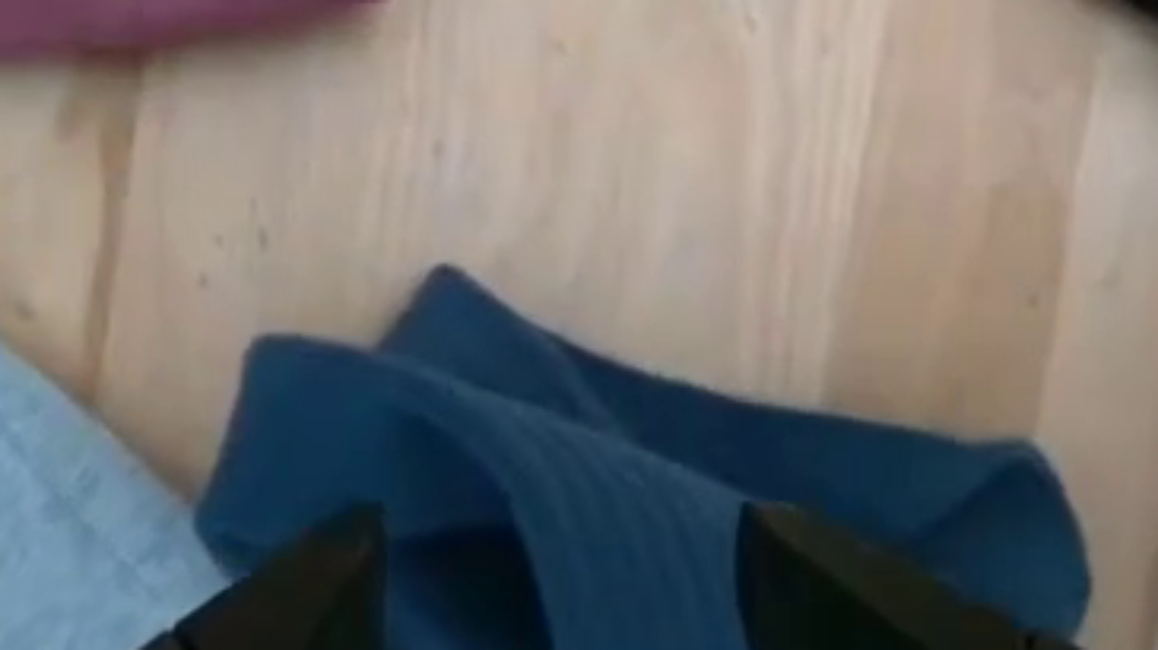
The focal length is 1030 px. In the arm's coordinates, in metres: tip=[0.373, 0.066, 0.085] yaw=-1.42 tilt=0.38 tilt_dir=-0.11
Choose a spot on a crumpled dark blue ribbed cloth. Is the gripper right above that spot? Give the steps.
Crumpled dark blue ribbed cloth: at (661, 553)
Going straight down, the gripper lands at: (512, 508)
Gap right in the image ≈ 0.025 m
Gap up in the image ≈ -0.009 m
Image right, in the arm's axes = (cos(yaw), sin(yaw)) = (cos(-1.42), sin(-1.42)) = (0.150, -0.989)
Image up, in the arm's axes = (-sin(yaw), cos(yaw)) = (0.989, 0.150)
Move = gap right × image right + gap up × image up = 0.025 × (0.150, -0.989) + (-0.009) × (0.989, 0.150) = (-0.005, -0.026) m
New position = tip + move = (0.373, 0.066) + (-0.005, -0.026) = (0.368, 0.040) m
Length of the move = √((-0.005)² + (-0.026)²) = 0.026 m
Lined up (within 0.02 m)? 0.026 ≥ 0.02, so no
